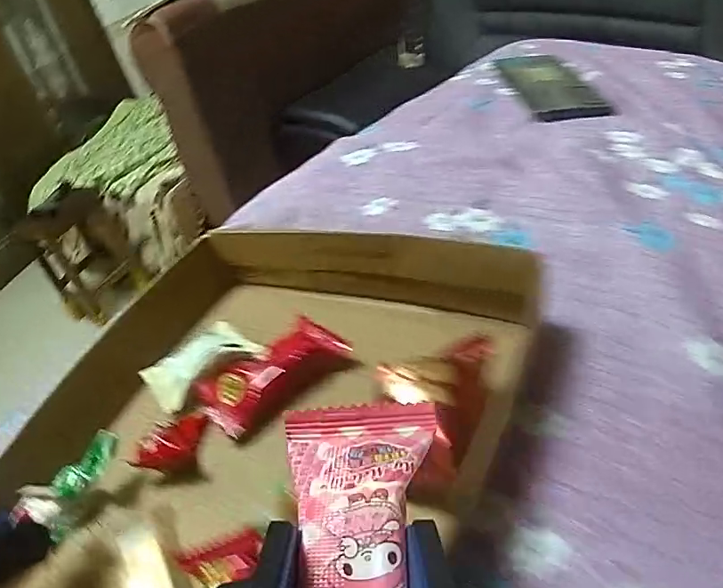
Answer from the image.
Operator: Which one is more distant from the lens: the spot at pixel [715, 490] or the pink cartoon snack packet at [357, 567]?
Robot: Seen from the camera, of the spot at pixel [715, 490] and the pink cartoon snack packet at [357, 567] the further one is the spot at pixel [715, 490].
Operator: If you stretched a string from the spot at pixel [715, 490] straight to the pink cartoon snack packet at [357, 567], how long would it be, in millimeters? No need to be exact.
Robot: Measured point to point, the spot at pixel [715, 490] and the pink cartoon snack packet at [357, 567] are 146mm apart.
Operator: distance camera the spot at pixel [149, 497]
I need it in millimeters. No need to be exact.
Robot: Seen from the camera, the spot at pixel [149, 497] lies at a depth of 221mm.
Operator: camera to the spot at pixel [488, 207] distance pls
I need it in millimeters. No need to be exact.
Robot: The scene depth at the spot at pixel [488, 207] is 339mm.
